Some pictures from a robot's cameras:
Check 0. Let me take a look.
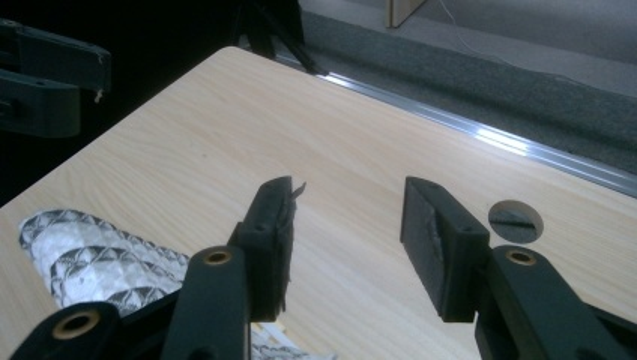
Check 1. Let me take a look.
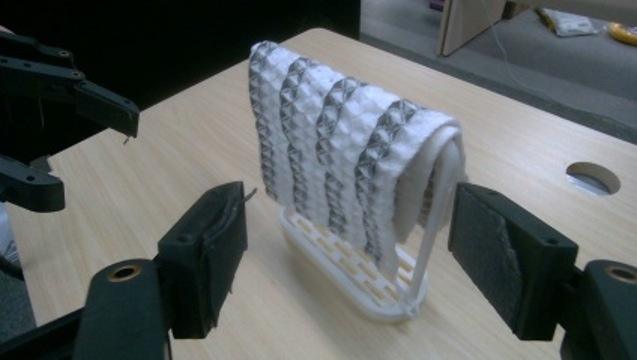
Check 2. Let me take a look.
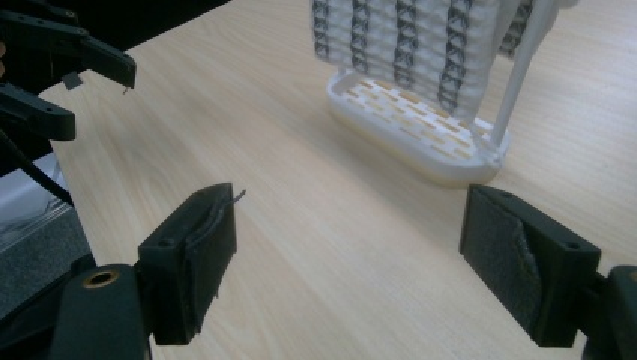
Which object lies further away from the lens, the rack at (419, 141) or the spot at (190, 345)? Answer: rack at (419, 141)
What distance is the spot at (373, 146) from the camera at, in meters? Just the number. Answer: 0.277
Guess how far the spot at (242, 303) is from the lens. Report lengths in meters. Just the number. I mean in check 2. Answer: 0.207
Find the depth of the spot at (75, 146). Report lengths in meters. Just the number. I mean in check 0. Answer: 1.077
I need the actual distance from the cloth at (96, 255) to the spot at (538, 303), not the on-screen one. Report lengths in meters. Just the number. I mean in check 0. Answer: 0.165
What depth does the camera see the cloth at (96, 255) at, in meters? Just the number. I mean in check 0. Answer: 0.146
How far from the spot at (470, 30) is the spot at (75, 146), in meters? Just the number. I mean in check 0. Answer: 1.671
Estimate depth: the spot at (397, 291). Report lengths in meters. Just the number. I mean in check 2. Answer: 0.197
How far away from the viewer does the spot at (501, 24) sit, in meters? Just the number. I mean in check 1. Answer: 1.847
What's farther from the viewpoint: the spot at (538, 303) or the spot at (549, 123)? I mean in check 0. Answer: spot at (549, 123)
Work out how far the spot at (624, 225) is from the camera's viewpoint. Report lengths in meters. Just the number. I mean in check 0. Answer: 0.302
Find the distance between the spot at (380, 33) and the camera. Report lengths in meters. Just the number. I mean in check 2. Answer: 0.212
